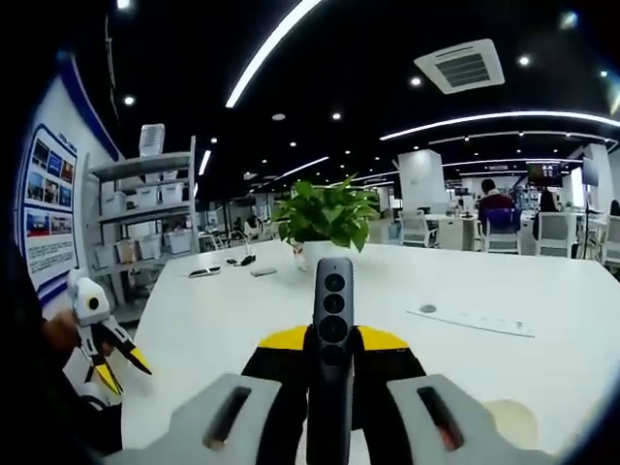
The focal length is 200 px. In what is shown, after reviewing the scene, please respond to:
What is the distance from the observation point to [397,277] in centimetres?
61.5

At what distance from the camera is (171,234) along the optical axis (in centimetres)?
191.2

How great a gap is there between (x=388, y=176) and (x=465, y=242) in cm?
317.0

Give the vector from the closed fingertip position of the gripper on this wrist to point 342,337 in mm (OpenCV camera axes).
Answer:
(-3, 0, -26)

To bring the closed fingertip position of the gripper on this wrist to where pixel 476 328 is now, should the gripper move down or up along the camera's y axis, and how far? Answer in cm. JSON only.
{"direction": "down", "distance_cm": 11.4}

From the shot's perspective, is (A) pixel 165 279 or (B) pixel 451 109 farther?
(B) pixel 451 109

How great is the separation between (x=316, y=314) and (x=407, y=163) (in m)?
5.501

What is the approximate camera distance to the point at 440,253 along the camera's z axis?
0.829 metres

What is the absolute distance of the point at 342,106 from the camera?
118.73 inches

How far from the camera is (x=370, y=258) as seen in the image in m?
0.904

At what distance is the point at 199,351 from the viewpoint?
284 mm

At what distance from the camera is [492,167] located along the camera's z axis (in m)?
4.338

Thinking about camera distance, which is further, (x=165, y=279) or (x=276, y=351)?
(x=165, y=279)

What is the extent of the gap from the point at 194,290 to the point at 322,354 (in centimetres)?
72.1

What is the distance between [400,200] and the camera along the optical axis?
5019 millimetres

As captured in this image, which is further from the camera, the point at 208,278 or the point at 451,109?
the point at 451,109

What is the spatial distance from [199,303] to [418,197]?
201.20 inches

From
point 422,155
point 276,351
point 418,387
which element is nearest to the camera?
point 418,387

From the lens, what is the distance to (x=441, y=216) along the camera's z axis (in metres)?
2.878

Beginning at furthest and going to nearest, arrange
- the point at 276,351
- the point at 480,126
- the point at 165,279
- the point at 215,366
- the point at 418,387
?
the point at 480,126 → the point at 165,279 → the point at 215,366 → the point at 276,351 → the point at 418,387

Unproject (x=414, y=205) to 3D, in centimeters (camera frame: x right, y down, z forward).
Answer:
(217.6, -77.8, 475.6)

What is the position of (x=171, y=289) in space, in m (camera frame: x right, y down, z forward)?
(-0.614, 0.207, 0.619)

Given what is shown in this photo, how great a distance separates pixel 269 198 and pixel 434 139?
15.444 feet

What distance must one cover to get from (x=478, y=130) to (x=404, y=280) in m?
5.089

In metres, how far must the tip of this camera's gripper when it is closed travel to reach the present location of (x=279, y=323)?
0.330

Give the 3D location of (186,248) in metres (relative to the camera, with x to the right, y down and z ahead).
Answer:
(-1.682, 0.137, 2.027)

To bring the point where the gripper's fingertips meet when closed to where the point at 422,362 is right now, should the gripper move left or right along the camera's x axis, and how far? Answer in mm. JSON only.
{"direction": "right", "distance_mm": 130}
